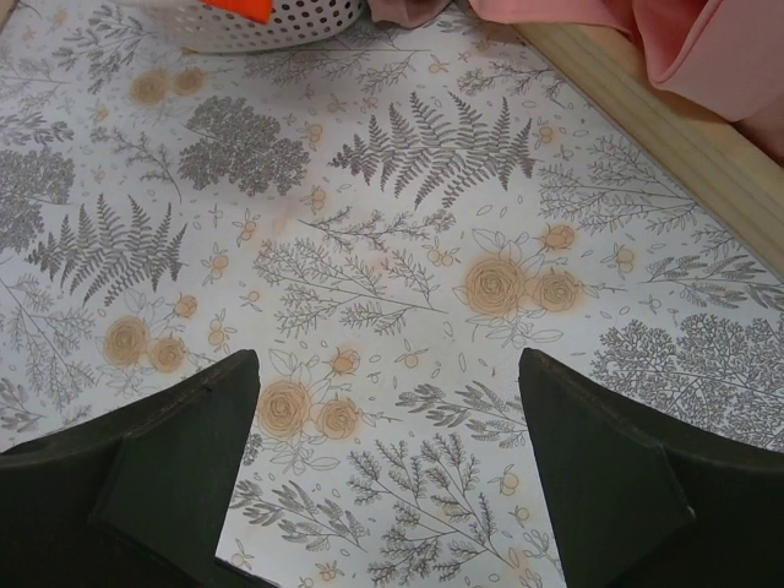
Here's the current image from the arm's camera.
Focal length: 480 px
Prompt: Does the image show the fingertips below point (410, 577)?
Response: No.

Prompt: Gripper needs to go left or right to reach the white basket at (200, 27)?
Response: Horizontally, the white basket is offset from the gripper to the left.

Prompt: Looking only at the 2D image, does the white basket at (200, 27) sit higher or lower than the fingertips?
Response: The white basket at (200, 27) is higher in the 2D image.

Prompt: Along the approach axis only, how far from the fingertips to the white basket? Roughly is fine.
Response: To be level with the white basket, the gripper must still advance 334mm.

